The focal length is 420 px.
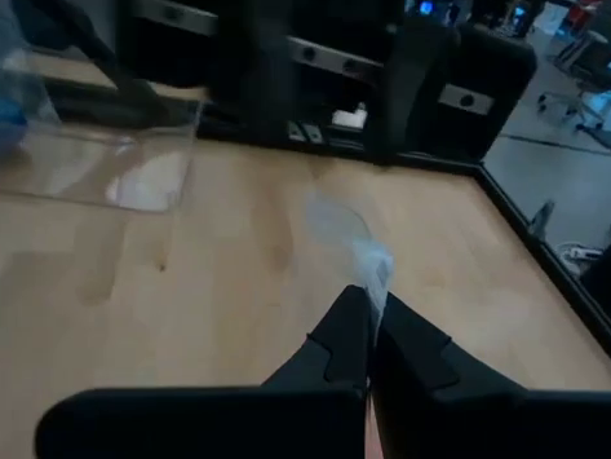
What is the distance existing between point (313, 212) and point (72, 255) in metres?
0.261

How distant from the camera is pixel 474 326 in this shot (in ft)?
1.450

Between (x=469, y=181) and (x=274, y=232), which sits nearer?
(x=274, y=232)

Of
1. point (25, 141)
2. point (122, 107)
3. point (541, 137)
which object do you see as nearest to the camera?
point (25, 141)

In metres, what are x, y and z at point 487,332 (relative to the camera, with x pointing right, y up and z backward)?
(0.195, -0.110, -0.438)

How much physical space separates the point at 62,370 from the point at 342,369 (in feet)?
1.035

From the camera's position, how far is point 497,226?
23.68 inches

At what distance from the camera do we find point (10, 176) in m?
0.437

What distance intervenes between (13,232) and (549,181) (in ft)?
10.157

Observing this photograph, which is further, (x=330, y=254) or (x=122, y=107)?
(x=122, y=107)

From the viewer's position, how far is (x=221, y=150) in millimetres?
573

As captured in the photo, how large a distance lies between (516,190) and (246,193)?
2.473 metres

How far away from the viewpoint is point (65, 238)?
1.311 feet

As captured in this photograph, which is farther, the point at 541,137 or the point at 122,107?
the point at 541,137

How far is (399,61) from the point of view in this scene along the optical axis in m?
0.173

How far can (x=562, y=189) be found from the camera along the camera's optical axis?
2747 millimetres

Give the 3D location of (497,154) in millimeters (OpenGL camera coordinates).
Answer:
(1362, 529, -2902)

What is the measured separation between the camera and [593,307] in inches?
19.34

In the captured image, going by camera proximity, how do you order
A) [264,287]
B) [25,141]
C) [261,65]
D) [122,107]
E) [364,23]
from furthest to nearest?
[122,107]
[25,141]
[264,287]
[364,23]
[261,65]

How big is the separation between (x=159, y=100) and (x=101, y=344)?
1.110 feet

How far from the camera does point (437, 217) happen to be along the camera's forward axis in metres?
0.583

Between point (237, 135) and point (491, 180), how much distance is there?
414 millimetres

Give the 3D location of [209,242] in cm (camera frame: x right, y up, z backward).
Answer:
(-9.8, -1.4, -44.0)
